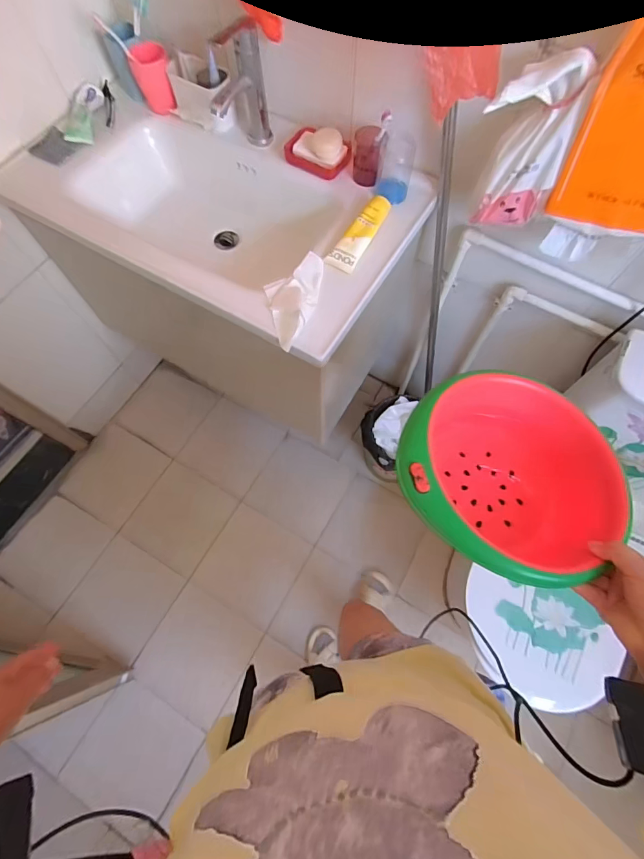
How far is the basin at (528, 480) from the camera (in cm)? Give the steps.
Edge pixels: (397, 481), (627, 481)
Actual size ~ 30.1 cm
Size in the image = 627 - 397 = 230 px
Focal length ~ 400 px
Distance = focal length * actual size / size in the image = 400 * 30.1 / 230 = 52.3 cm
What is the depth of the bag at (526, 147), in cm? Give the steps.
Edge pixels: (559, 53), (486, 224)
Actual size ~ 28.8 cm
Size in the image = sqrt((559 - 486)**2 + (224 - 53)**2) = 186 px
Distance = focal length * actual size / size in the image = 400 * 28.8 / 186 = 61.9 cm
